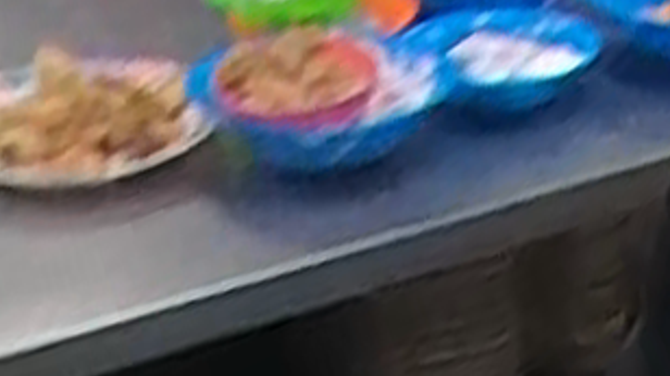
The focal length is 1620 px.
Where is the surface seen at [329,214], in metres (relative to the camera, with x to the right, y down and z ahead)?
(-0.004, 0.020, 1.242)

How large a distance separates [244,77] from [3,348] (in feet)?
0.932

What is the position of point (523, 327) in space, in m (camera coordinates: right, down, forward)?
(0.175, 0.130, 1.506)

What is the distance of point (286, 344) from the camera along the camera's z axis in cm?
139.5

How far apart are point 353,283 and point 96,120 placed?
0.261 metres

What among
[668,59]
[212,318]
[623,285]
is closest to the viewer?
[212,318]

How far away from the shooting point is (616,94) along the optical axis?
4.486ft

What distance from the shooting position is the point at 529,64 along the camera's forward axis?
4.421 feet

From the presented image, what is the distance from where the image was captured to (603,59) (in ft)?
4.536

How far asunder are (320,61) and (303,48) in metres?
0.023

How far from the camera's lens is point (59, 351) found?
3.483ft

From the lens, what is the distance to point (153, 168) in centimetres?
127.4

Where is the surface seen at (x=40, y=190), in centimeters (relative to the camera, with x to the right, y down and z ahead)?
(-22.9, 0.2, 125.3)

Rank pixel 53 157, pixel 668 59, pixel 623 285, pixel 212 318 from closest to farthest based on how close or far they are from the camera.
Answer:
pixel 212 318
pixel 53 157
pixel 668 59
pixel 623 285

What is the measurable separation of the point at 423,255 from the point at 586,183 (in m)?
0.182

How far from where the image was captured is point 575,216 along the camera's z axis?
4.486 ft

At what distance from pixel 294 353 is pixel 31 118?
31.0 cm

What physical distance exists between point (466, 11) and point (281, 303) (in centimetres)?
37.5

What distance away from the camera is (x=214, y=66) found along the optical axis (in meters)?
1.221

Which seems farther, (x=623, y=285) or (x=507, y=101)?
(x=623, y=285)

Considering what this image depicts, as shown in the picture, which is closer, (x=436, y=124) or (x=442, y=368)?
(x=436, y=124)

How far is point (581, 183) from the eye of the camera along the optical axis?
1.346m

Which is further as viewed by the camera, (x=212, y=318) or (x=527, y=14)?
(x=527, y=14)
